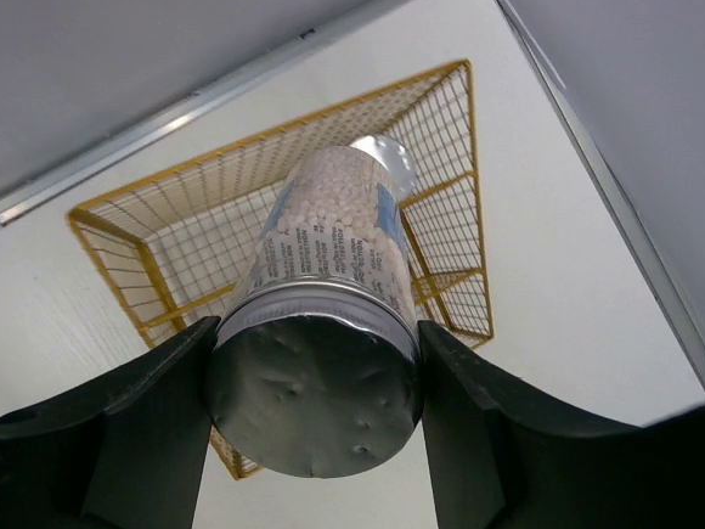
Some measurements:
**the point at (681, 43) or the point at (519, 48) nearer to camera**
point at (681, 43)

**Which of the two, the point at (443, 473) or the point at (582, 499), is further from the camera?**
point at (443, 473)

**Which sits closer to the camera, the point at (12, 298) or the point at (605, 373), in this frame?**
point at (12, 298)

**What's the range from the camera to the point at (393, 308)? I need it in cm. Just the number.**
12.1

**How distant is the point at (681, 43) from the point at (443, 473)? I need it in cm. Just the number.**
54.1

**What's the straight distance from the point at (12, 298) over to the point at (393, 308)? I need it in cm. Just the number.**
46.5

